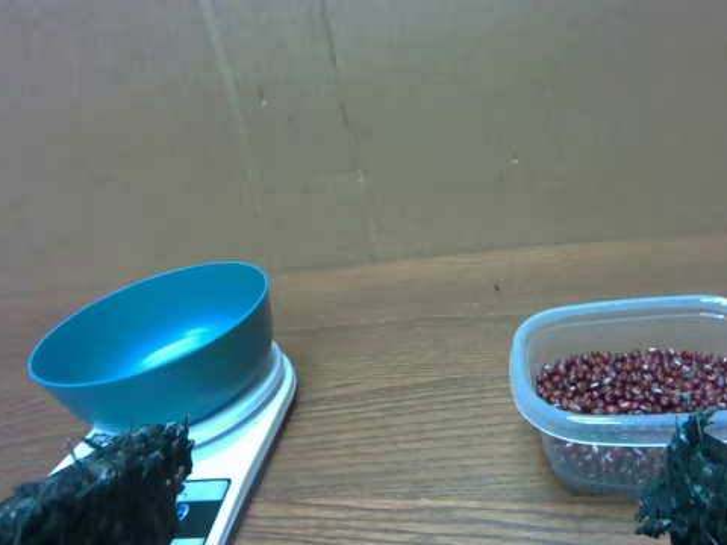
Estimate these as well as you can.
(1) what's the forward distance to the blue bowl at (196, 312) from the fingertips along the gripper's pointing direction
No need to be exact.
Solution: ~31 centimeters
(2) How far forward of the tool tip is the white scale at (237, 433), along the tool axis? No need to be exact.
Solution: ~20 centimeters
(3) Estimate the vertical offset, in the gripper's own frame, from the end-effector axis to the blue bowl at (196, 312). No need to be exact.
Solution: down 15 centimeters
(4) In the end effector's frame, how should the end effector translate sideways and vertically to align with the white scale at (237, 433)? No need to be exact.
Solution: left 14 centimeters, then down 18 centimeters
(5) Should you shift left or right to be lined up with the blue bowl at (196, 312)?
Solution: left
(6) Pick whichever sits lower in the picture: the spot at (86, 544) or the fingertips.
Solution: the spot at (86, 544)
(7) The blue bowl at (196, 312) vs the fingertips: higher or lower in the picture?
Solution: higher
